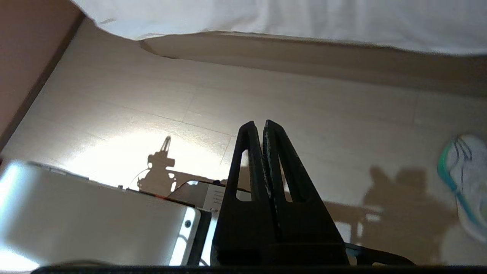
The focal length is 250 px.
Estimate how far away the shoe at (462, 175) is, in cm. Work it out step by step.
Physical size ≈ 26.1 cm
Edges: (462, 134), (462, 226)
Apparent size = 226 − 134 = 92 px
Depth = focal length × physical size / apparent size = 250 × 26.1 / 92 = 70.9 cm
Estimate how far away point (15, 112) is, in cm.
145.8
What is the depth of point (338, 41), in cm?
62.2
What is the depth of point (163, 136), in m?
1.116
